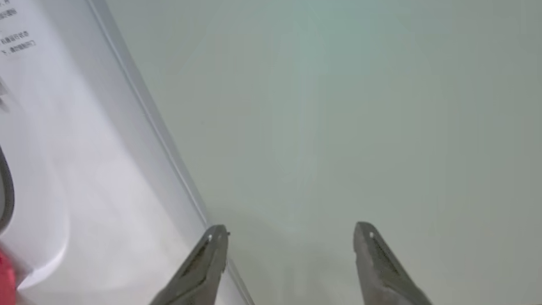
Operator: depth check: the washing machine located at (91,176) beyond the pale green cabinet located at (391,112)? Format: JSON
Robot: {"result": true}
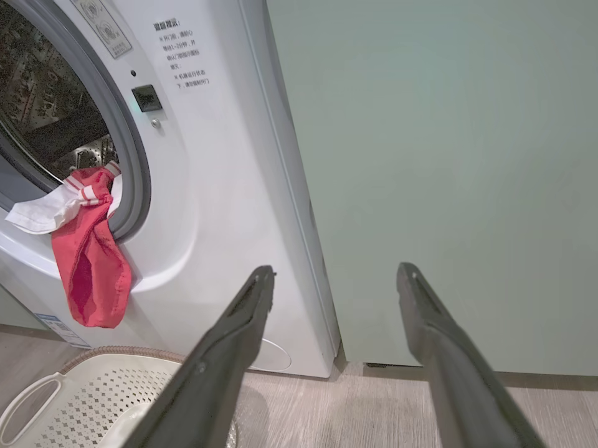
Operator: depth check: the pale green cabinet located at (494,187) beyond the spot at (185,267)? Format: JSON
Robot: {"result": false}
